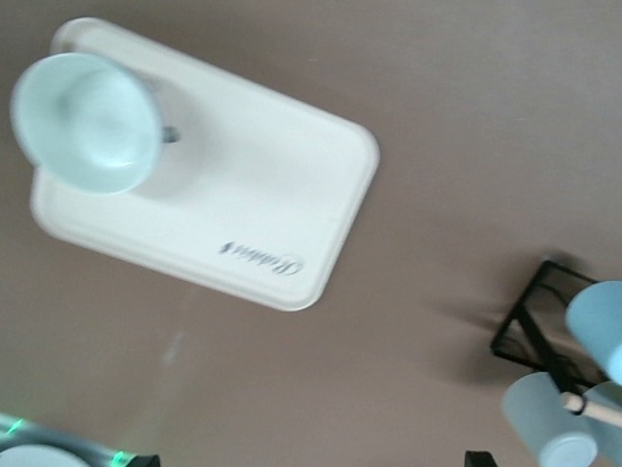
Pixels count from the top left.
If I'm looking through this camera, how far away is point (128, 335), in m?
Approximately 0.611 m.

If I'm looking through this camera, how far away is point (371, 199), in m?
Approximately 0.535 m.

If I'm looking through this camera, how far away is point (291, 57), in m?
Approximately 0.485 m.

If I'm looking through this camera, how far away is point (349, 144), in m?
Approximately 0.511 m.

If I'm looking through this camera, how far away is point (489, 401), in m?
Approximately 0.632 m.

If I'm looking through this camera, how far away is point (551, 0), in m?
Approximately 0.456 m.

